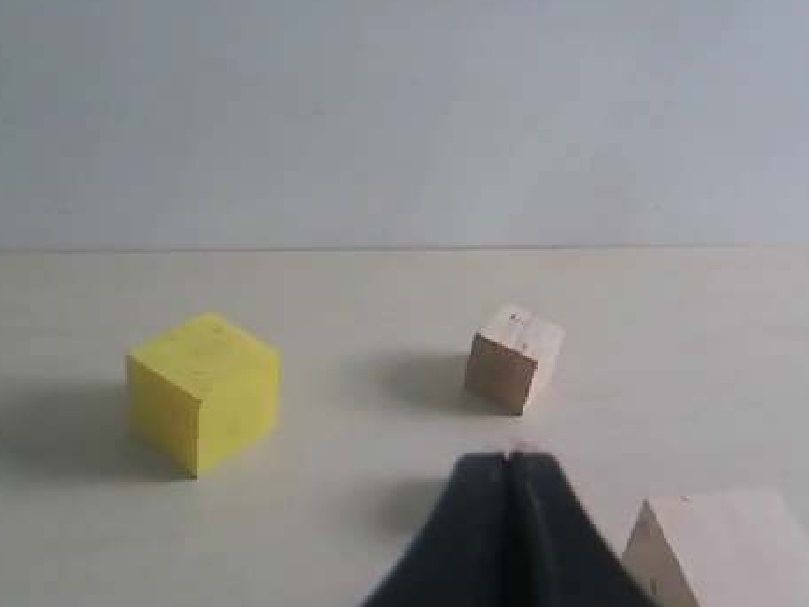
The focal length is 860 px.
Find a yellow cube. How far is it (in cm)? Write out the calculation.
Pixel: (203, 392)
Edges: (134, 431), (275, 351)
Apparent size = √((275 - 134)² + (431 - 351)²) = 162 px
Physical size ≈ 9.4 cm
Distance from the camera = focal length · physical size / apparent size = 860 · 9.4 / 162 = 49.9 cm
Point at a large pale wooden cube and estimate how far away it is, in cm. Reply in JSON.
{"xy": [739, 581], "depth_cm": 41.3}
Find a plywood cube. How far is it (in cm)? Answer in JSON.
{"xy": [513, 355], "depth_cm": 58.2}
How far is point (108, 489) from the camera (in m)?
0.483
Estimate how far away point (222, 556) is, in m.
0.461
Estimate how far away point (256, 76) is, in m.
0.620
